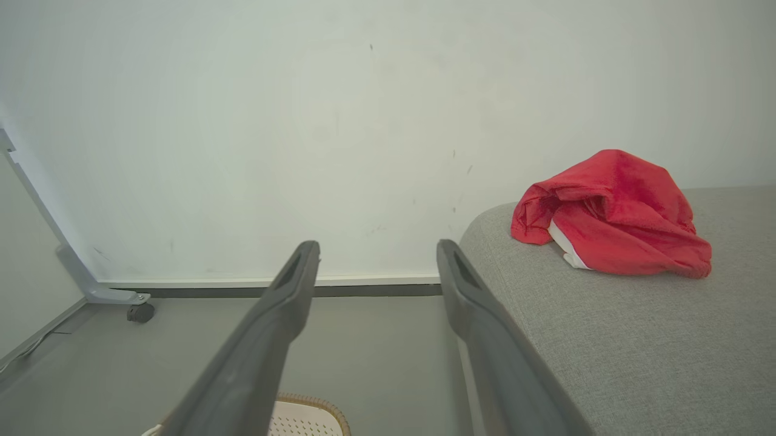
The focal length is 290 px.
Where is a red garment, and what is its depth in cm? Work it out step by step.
Pixel: (609, 215)
Edge pixels: (609, 273), (616, 150)
Apparent span = √((616 − 609)² + (273 − 150)²) = 123 px
Physical span ≈ 13.6 cm
Depth = focal length × physical span ÷ apparent span = 290 × 13.6 ÷ 123 = 32.1 cm
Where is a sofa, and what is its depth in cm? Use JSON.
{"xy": [636, 339], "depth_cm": 24.3}
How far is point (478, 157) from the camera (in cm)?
61.9
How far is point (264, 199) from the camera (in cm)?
71.4
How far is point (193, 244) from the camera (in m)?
0.80
